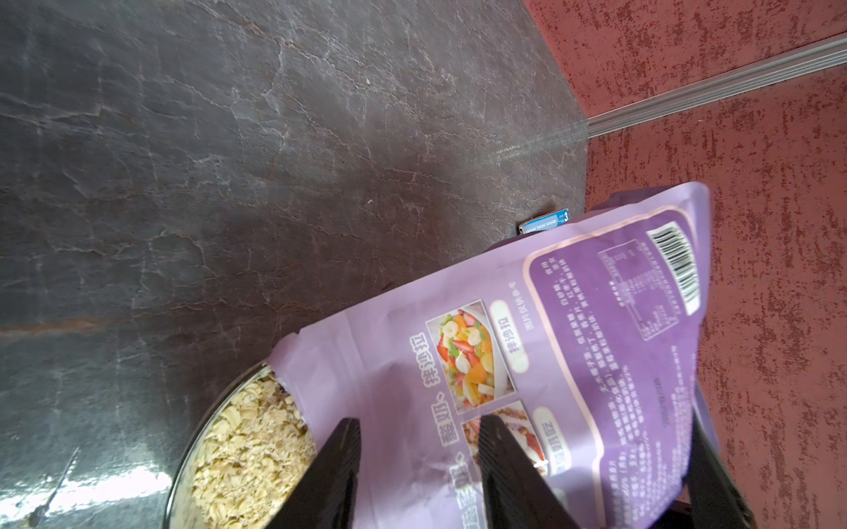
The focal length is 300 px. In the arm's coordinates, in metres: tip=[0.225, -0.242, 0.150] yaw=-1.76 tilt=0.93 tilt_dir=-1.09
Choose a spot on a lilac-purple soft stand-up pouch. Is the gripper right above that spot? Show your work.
Lilac-purple soft stand-up pouch: pixel (548, 335)
Spot straight below the gripper: (345, 394)
Gap right in the image: about 0.064 m
Gap up in the image: about 0.022 m
Image right, in the arm's axes = (cos(yaw), sin(yaw)) = (cos(-1.76), sin(-1.76)) = (-0.188, -0.982)
Image up, in the arm's axes = (-sin(yaw), cos(yaw)) = (0.982, -0.188)
Move = gap right * image right + gap up * image up = 0.064 * (-0.188, -0.982) + 0.022 * (0.982, -0.188) = (0.010, -0.067) m
Target = tip + move = (0.225, -0.242) + (0.010, -0.067) = (0.235, -0.309) m
Length of the move = sqrt(0.010^2 + (-0.067)^2) = 0.068 m
Lined up (within 0.02 m)? 0.068 >= 0.02, so no
